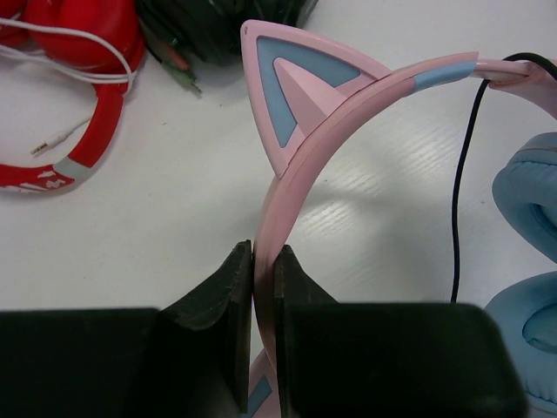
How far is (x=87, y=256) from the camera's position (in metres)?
0.28

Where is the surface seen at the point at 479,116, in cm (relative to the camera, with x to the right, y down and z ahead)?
(17.1, -8.0, 29.2)

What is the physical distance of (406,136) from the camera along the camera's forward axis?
0.29m

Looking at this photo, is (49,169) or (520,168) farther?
(49,169)

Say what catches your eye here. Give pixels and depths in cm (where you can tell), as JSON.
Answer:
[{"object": "pink headband", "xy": [287, 187], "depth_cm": 11.9}, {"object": "thin black cable", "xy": [455, 200]}]

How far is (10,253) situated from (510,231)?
16.22 inches

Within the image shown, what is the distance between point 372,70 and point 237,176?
7.25 inches

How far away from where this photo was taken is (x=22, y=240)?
278mm

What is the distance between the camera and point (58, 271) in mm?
275

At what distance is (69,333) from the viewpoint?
0.03 metres

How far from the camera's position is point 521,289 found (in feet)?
0.58

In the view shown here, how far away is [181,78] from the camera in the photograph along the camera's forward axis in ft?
0.96

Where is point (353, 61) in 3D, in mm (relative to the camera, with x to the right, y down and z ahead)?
(24, -50, 114)

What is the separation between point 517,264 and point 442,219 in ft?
0.23

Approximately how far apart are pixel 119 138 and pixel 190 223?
0.317 ft

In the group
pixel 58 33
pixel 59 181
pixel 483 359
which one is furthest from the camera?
pixel 59 181

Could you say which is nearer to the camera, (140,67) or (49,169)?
(49,169)

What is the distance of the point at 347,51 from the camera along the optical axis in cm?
11.4
